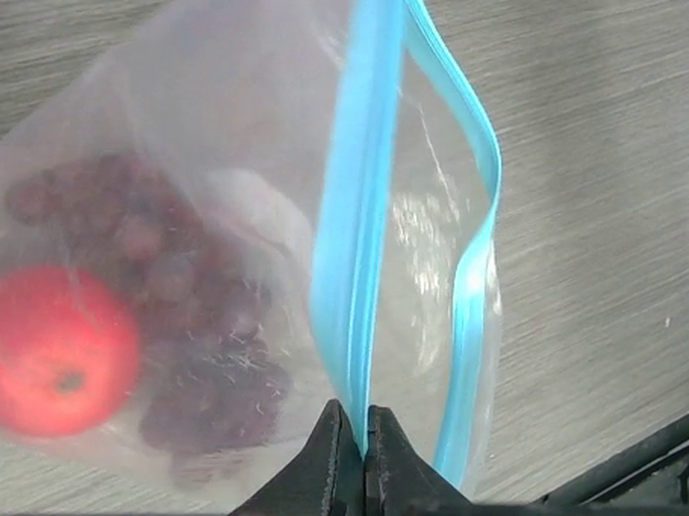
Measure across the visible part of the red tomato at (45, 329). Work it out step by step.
True span ≈ 8.5 cm
Opposite edges: (45, 267), (45, 436)
Apparent span = 436 − 267 = 169 px
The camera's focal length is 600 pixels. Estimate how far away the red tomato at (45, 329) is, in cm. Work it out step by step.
Depth = focal length × true span / apparent span = 600 × 8.5 / 169 = 30.2 cm
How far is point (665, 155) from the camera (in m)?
0.453
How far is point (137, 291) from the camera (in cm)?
30.7
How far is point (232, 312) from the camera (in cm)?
33.2
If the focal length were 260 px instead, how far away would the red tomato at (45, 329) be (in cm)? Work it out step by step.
Depth = focal length × true span / apparent span = 260 × 8.5 / 169 = 13.1 cm
